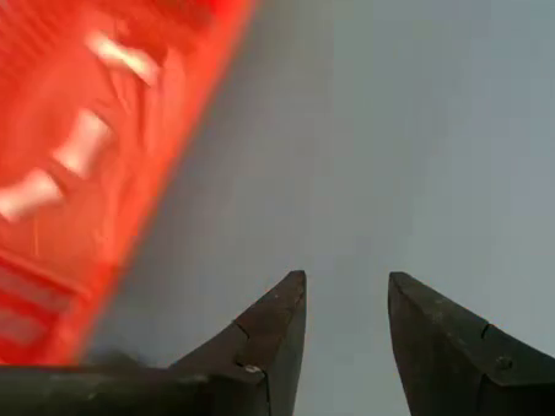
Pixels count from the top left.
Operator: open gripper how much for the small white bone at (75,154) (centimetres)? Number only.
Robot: 1.4
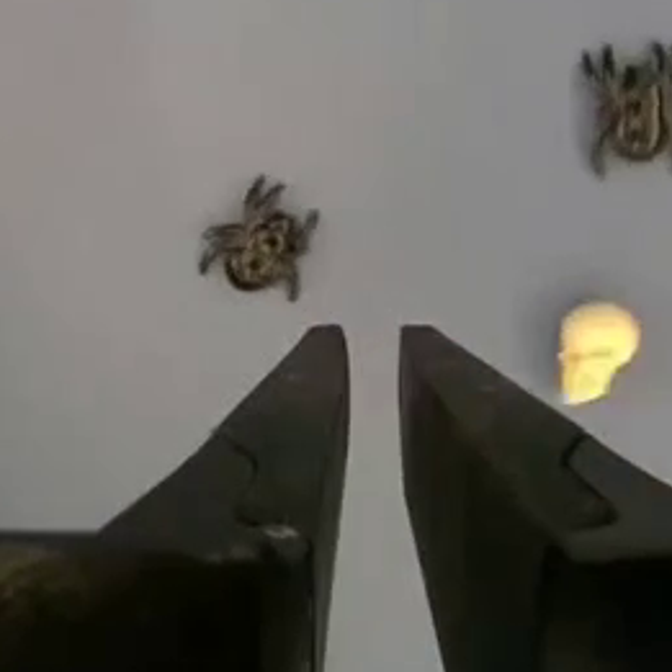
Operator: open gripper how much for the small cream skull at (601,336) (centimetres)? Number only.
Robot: 1.7
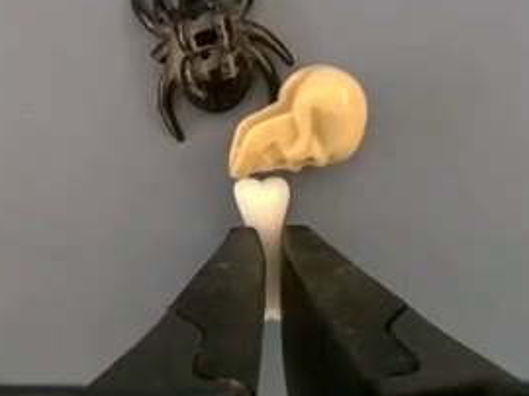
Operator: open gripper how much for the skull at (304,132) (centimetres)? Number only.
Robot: 1.5
